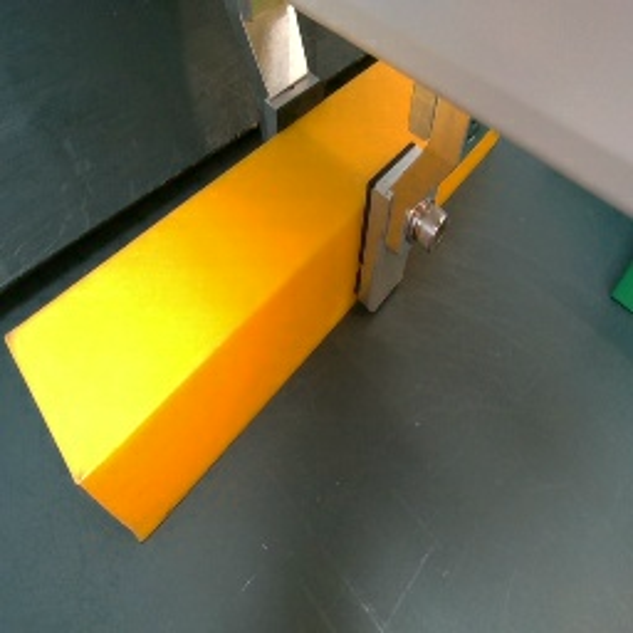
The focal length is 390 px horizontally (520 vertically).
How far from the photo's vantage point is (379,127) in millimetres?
129

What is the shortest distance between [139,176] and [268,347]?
8.8cm

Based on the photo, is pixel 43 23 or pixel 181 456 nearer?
pixel 181 456

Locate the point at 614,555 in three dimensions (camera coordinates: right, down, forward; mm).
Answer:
(81, 47, 102)

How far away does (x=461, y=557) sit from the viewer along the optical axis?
0.334 feet

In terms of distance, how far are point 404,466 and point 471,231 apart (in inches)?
3.35

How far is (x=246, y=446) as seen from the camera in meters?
0.116

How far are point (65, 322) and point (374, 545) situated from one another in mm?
89

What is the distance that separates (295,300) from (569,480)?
8.9 centimetres

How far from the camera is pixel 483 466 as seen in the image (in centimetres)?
11.3

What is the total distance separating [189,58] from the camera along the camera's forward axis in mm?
163

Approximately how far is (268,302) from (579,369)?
0.353 feet

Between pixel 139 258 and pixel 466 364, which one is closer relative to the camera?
pixel 139 258

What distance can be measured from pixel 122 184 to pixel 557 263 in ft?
0.568

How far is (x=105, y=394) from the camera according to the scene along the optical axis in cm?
8.3

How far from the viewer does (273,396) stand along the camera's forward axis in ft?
0.405

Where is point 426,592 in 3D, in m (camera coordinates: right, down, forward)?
(0.030, 0.052, 0.098)

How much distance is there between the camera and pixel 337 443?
0.116m

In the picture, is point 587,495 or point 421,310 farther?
point 421,310

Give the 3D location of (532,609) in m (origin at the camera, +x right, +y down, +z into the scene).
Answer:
(0.056, 0.055, 0.096)

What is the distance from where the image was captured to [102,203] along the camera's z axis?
148 mm
